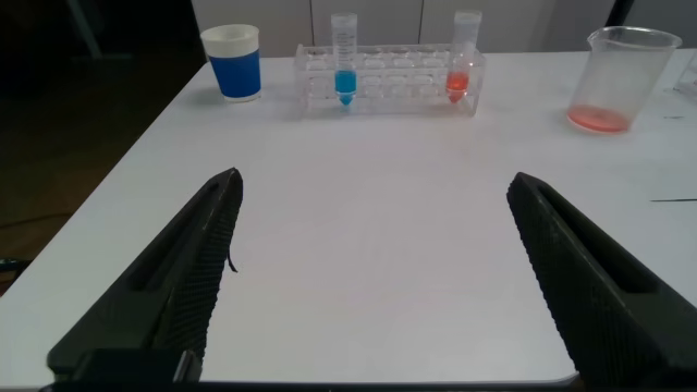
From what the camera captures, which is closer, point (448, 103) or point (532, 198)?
point (532, 198)

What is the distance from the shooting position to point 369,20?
1.286 metres

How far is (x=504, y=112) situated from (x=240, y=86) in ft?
1.209

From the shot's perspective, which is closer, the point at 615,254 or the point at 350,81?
the point at 615,254

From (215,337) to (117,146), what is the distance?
204.4 cm

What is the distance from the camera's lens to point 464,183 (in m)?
0.359

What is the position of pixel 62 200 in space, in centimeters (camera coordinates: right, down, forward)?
(-126.1, 2.8, 157.2)

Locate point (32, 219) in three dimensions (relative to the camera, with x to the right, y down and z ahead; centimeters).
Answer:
(-131.7, 10.5, 148.0)

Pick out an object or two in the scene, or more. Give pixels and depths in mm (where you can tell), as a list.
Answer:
- beaker (622, 81)
- white-and-blue paper cup (235, 62): 475 mm

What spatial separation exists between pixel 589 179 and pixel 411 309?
255 millimetres

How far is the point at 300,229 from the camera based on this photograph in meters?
0.315

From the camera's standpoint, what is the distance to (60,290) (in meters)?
0.271

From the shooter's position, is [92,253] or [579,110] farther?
[579,110]

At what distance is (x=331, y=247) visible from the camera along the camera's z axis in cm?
29.8

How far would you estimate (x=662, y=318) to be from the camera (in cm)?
6.5

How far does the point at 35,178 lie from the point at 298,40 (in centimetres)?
148.5

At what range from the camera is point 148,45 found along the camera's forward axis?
3127mm

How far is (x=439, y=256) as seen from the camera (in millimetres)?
289
